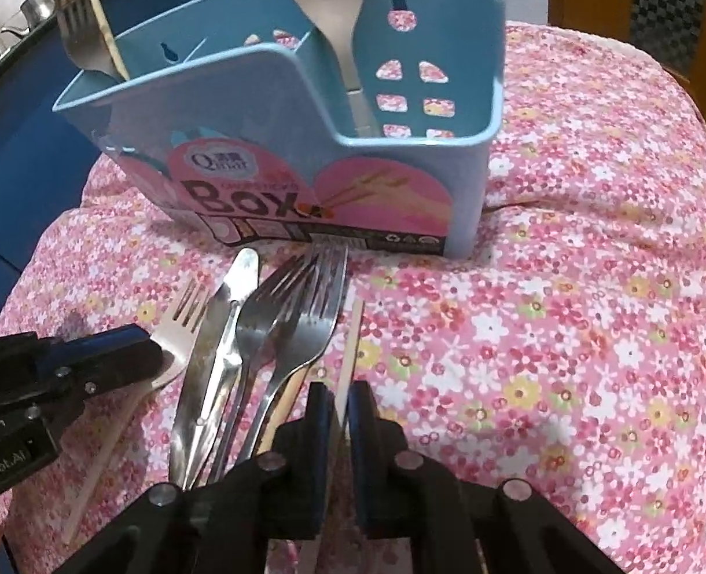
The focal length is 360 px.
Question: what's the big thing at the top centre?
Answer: It's a light blue plastic utensil caddy with a pink label that says Box.

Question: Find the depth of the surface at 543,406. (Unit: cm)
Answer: Roughly 10.7 centimetres.

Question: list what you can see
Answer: I can see forks, knives, chopsticks, a blue plastic caddy, a floral cloth and black gripper parts.

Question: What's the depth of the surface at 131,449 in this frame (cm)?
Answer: Its depth is about 13.0 centimetres.

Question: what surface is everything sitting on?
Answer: a pink floral-print cloth

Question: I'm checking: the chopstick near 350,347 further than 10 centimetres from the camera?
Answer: yes

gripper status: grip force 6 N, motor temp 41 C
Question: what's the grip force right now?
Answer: The grip force is 6 N.

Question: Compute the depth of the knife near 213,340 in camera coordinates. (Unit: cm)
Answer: Somewhere near 14.5 centimetres.

